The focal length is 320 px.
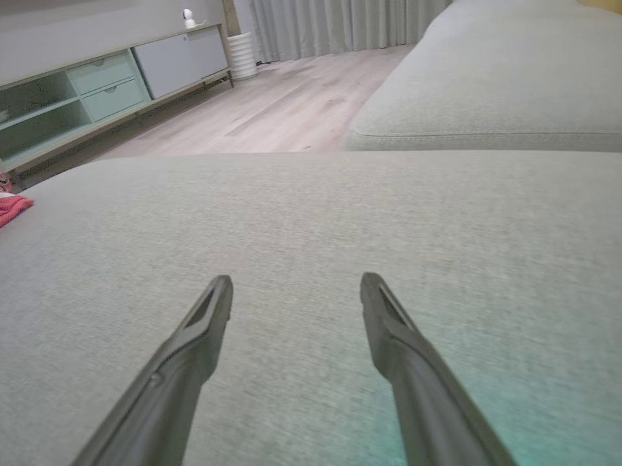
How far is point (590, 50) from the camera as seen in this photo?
1.678ft

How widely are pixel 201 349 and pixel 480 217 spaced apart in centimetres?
16.8

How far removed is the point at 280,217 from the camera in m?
0.218

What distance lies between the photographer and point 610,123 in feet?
1.251

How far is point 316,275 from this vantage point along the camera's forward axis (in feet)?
0.535

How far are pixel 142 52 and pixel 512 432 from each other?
8.181 feet

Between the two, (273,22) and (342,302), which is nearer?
(342,302)

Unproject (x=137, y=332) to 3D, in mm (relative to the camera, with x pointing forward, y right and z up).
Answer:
(151, -87, -50)

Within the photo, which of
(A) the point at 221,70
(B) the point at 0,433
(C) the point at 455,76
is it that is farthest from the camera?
(A) the point at 221,70

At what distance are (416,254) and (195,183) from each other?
221 millimetres

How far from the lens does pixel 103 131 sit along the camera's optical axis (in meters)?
2.002

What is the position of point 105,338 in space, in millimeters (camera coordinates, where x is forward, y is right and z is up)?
(151, -105, -54)

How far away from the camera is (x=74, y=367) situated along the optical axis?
0.140 metres

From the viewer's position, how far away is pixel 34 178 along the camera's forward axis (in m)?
1.693

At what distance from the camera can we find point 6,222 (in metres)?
0.316

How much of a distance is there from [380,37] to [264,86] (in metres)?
1.347

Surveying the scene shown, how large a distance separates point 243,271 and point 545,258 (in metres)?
0.148

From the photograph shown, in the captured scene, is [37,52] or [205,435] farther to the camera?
[37,52]

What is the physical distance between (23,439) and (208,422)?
3.36 inches

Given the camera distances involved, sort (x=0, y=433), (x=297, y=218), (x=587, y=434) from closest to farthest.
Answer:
1. (x=587, y=434)
2. (x=0, y=433)
3. (x=297, y=218)

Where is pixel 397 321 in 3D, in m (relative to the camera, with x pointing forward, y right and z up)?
(0.081, 0.022, -0.022)

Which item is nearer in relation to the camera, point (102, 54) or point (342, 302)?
point (342, 302)

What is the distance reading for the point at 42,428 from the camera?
4.66 inches
